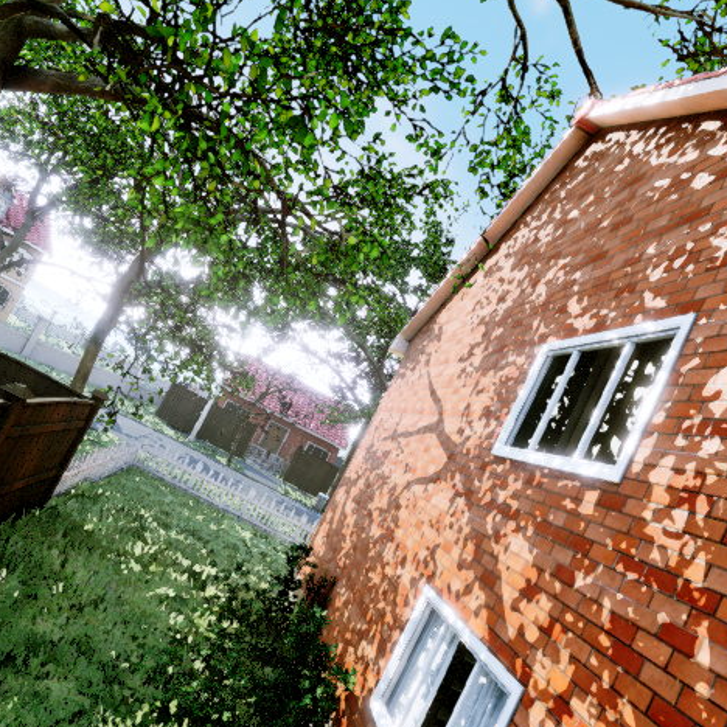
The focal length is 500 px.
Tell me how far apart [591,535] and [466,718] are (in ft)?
6.18

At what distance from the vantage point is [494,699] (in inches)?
153

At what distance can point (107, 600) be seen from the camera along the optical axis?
6923 millimetres

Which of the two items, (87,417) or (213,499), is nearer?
(87,417)

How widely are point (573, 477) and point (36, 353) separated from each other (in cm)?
3147

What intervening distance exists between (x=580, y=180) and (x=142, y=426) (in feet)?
78.4

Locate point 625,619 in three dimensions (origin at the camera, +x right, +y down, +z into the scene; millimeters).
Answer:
(1575, 1567, 3110)

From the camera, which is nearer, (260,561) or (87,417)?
(87,417)

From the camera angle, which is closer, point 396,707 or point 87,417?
point 396,707

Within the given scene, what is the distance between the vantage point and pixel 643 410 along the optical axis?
12.8 feet

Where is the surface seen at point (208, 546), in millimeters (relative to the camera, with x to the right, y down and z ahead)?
(-3788, 4479, 11571)

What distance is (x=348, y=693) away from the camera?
5772mm

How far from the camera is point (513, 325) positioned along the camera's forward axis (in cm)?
710

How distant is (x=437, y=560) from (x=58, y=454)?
7.04 m

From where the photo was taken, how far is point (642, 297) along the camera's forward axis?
4.74 m

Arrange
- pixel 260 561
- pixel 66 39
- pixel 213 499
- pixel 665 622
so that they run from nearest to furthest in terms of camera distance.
pixel 665 622
pixel 66 39
pixel 260 561
pixel 213 499

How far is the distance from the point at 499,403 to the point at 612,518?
2.66 m

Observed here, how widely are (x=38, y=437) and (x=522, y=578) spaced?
7126 millimetres

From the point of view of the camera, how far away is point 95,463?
36.8ft

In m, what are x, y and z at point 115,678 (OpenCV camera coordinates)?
(-3.03, 3.86, 5.61)

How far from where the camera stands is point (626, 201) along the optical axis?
5.99 m

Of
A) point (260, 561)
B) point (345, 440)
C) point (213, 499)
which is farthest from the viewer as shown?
point (345, 440)

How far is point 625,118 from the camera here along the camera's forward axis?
22.8 ft
